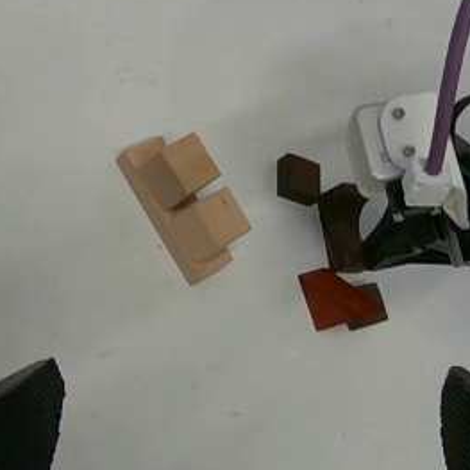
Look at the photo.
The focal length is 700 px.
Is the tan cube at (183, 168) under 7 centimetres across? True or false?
True
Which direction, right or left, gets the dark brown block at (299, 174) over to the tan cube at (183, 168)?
Left
